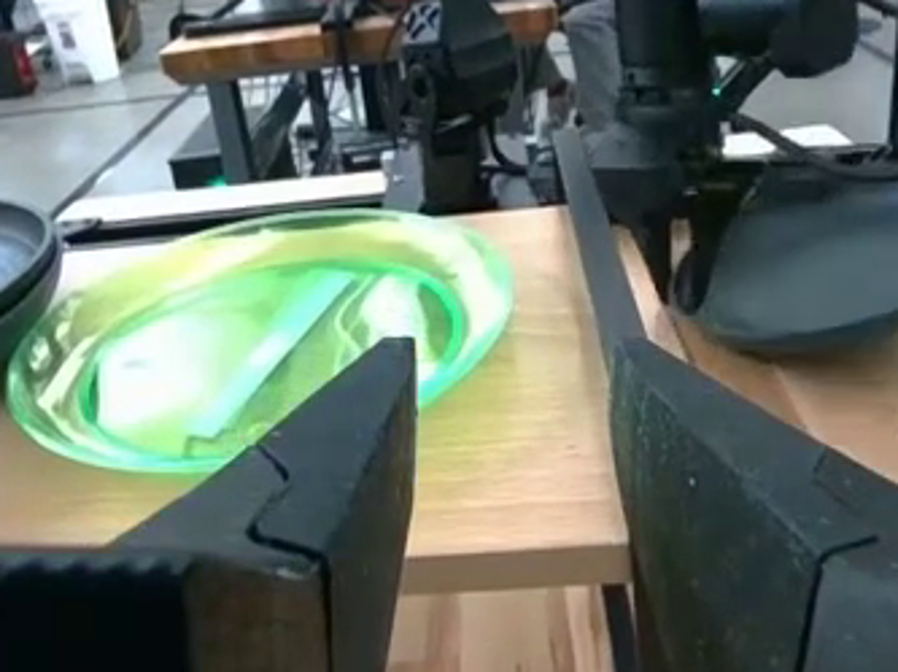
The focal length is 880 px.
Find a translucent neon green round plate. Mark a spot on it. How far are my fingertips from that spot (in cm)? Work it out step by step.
Where the fingertips would meet: at (527, 379), depth ≈ 11.0 cm
Translucent neon green round plate: at (184, 352), depth ≈ 29.6 cm
Ahead = object depth − fingertip depth = 29.6 − 11.0 = 18.6 cm
Right of the fingertips ≈ -9.9 cm
Down from the fingertips ≈ 2.4 cm
Total distance = √(ahead² + right² + down²) = √(18.6² + (-9.9)² + 2.4²) = 21.2 cm
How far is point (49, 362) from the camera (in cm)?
28.5
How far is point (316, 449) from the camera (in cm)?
7.2
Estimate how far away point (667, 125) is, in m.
0.500
